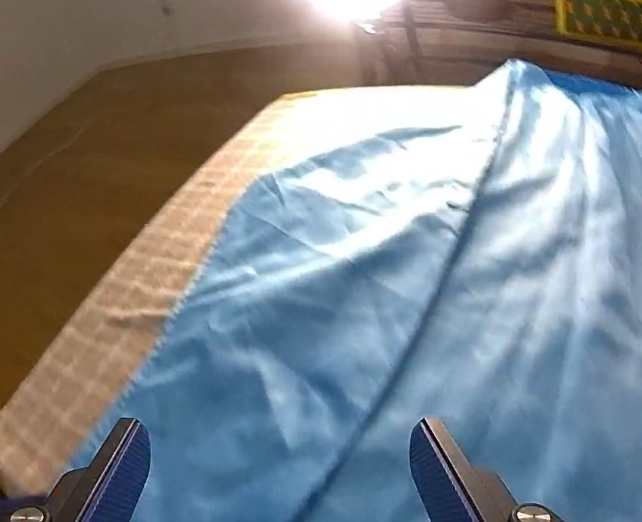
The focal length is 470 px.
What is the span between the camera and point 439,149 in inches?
18.19

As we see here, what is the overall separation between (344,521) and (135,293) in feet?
1.056

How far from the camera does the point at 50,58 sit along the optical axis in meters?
2.002

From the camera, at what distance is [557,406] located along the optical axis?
0.250 metres

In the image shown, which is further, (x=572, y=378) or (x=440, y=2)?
(x=440, y=2)

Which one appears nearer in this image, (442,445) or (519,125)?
(442,445)

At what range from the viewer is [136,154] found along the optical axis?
1380mm

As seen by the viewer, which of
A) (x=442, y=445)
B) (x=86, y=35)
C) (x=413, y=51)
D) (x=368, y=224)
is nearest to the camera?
(x=442, y=445)

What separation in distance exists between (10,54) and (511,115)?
2.402 metres

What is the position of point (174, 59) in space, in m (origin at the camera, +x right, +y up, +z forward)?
(-0.682, 0.985, 2.007)

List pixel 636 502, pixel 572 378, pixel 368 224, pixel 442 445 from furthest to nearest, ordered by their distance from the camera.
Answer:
pixel 368 224 > pixel 572 378 > pixel 636 502 > pixel 442 445

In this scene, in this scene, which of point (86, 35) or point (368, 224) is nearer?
point (368, 224)

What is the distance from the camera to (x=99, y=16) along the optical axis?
198.5 cm

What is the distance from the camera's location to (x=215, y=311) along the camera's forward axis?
38.5 cm

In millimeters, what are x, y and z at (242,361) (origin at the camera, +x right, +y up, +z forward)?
(-59, -76, 342)

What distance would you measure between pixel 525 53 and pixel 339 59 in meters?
0.610

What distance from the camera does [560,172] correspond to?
390 mm

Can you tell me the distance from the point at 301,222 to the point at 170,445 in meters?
0.236

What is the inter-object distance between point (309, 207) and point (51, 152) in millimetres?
1703

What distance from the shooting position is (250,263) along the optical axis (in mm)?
419

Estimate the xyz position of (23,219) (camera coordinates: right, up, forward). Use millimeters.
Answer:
(-1024, 167, 1361)

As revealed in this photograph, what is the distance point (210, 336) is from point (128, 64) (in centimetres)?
236.7

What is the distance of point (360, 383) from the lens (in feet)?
0.998
